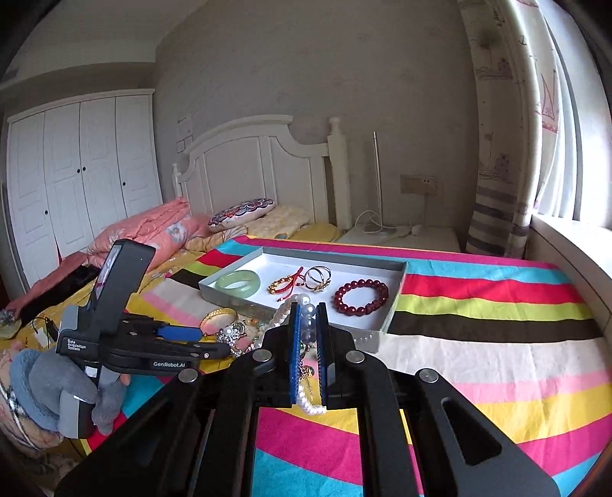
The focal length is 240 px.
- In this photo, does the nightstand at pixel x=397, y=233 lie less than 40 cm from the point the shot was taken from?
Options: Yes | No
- No
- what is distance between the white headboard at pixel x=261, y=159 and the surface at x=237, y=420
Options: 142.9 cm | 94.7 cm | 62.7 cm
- 142.9 cm
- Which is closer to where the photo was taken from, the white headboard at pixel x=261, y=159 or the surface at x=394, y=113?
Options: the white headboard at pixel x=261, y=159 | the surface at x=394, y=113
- the surface at x=394, y=113
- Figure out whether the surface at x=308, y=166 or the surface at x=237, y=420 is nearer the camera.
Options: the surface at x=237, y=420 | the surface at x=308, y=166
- the surface at x=237, y=420
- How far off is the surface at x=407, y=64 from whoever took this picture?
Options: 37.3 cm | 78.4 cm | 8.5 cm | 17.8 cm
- 78.4 cm
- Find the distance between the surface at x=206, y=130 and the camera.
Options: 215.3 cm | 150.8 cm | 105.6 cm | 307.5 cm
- 150.8 cm
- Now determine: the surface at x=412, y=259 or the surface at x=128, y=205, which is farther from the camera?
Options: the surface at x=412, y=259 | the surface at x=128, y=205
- the surface at x=128, y=205
